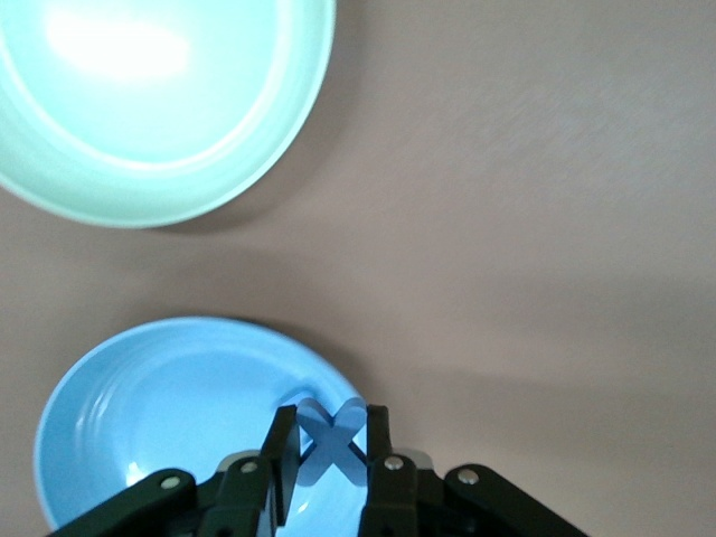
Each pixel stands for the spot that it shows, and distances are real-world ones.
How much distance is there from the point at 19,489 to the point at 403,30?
352 mm

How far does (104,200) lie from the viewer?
21.8 cm

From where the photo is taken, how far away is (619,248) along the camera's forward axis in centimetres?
23.6

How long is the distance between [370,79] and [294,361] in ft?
0.500

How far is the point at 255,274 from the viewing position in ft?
0.791

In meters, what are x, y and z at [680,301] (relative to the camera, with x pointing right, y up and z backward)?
(0.181, -0.018, -0.242)

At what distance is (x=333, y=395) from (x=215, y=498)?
5.21 inches

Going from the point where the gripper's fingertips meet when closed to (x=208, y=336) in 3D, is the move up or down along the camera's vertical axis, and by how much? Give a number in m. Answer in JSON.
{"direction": "up", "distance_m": 0.025}

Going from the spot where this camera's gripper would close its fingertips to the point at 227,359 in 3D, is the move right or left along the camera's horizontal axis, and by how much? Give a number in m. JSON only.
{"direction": "left", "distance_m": 0.061}

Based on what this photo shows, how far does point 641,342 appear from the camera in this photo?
0.247 m

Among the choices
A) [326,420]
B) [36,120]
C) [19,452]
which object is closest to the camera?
[326,420]

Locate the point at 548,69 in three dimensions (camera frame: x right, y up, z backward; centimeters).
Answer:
(9.5, 10.2, -21.7)

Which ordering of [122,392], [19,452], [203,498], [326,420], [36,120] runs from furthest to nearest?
[19,452] → [122,392] → [36,120] → [326,420] → [203,498]

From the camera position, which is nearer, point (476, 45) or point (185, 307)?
point (476, 45)

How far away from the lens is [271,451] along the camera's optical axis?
0.125m

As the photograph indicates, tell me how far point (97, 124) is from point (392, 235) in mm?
161

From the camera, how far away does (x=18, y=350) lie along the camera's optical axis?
0.251 metres

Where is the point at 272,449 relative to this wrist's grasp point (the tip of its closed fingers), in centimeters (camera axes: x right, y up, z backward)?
(-1.5, 0.7, 3.7)

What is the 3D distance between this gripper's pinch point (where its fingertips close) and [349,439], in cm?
1.4

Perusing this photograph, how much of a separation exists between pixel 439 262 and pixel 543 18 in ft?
0.433

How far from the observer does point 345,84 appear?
220 millimetres

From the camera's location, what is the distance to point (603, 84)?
21.8cm

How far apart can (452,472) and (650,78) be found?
22.1 centimetres

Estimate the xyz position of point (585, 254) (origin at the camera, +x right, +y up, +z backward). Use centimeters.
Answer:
(12.4, 0.9, -23.7)

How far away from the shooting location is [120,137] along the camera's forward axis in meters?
0.219

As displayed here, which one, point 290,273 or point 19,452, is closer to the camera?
point 290,273
